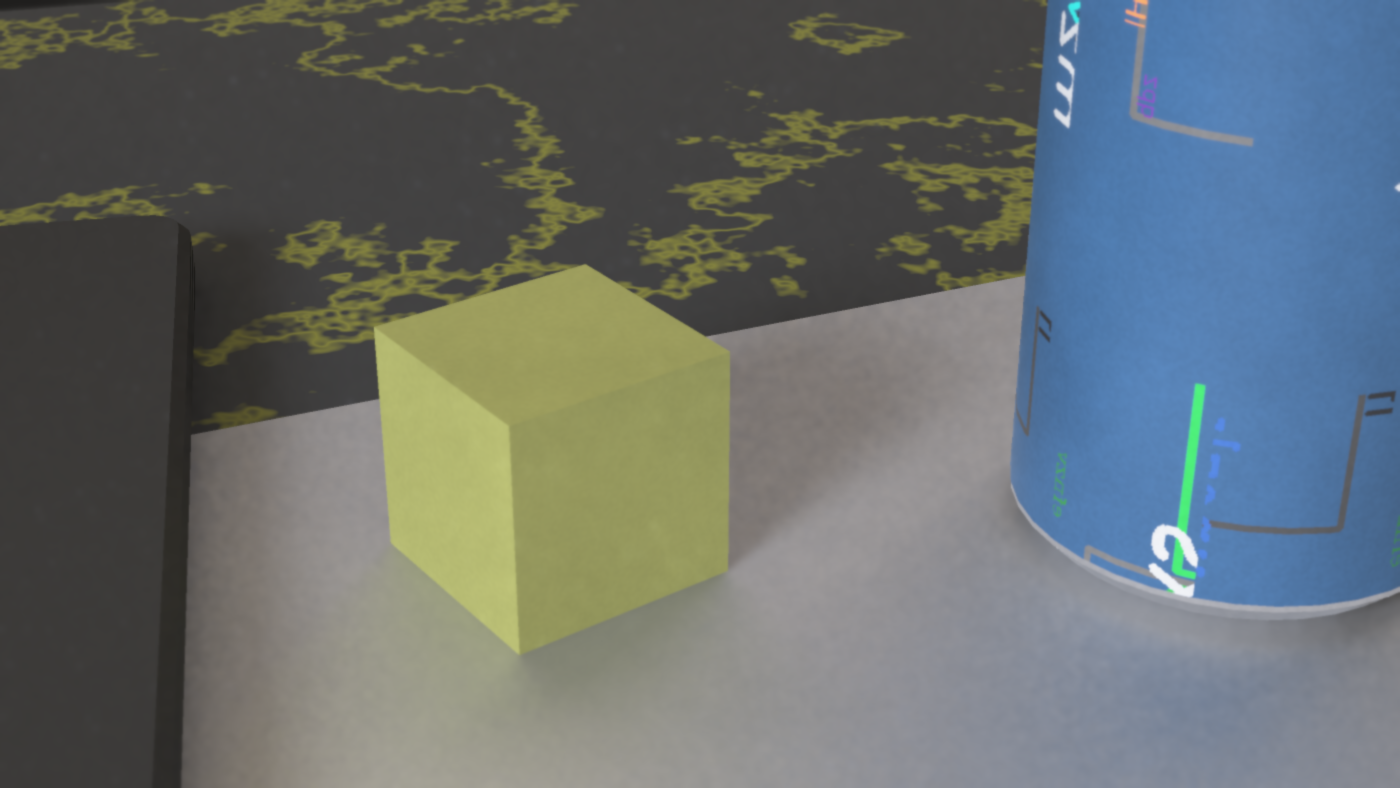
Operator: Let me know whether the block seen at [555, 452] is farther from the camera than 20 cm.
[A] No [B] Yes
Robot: B
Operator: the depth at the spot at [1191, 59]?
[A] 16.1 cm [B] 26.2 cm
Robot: B
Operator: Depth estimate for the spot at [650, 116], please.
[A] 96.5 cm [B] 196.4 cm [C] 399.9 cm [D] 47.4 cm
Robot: D
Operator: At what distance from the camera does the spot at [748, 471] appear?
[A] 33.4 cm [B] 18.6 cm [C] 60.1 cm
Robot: A
